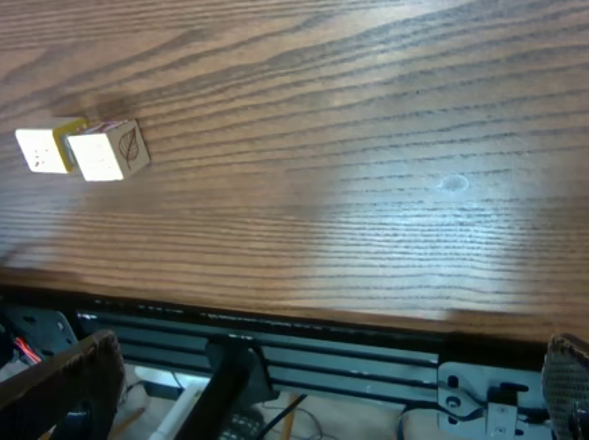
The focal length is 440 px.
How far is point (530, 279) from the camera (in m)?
0.255
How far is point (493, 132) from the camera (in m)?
0.222
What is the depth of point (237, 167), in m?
0.277
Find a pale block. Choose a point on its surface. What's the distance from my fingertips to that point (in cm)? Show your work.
Where the fingertips would meet: at (329, 356), depth ≈ 9.5 cm
Pale block: at (111, 152), depth ≈ 26.2 cm
Ahead = object depth − fingertip depth = 26.2 − 9.5 = 16.7 cm
Right of the fingertips ≈ -13.2 cm
Down from the fingertips ≈ -6.1 cm
Straight-line distance = √(ahead² + right² + down²) = √(16.7² + (-13.2)² + (-6.1)²) = 22.1 cm
